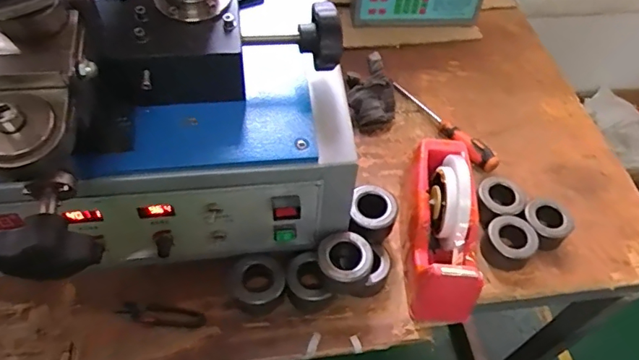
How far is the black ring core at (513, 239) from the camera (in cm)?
61.3
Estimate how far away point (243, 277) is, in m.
0.553
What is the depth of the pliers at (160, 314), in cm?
55.8
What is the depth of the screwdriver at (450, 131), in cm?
74.5
